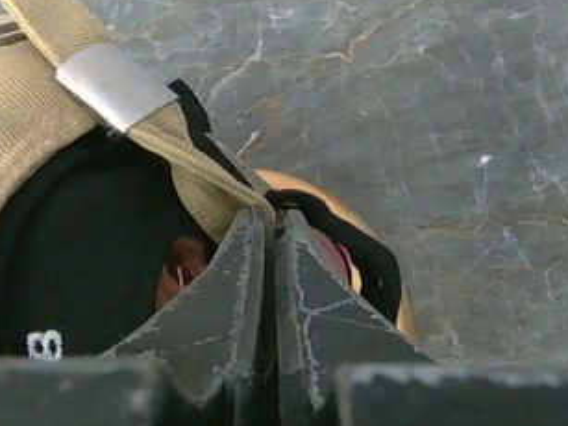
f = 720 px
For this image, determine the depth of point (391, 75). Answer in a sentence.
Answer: The distance from the camera to point (391, 75) is 33.0 cm.
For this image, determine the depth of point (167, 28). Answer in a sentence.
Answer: The distance from the camera to point (167, 28) is 37.7 cm.
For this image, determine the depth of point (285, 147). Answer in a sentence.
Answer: The distance from the camera to point (285, 147) is 34.6 cm.
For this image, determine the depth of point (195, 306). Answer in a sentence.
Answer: The distance from the camera to point (195, 306) is 9.6 cm.
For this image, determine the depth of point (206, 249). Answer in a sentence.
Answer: The distance from the camera to point (206, 249) is 15.4 cm.
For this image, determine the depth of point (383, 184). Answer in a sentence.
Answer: The distance from the camera to point (383, 184) is 32.7 cm.
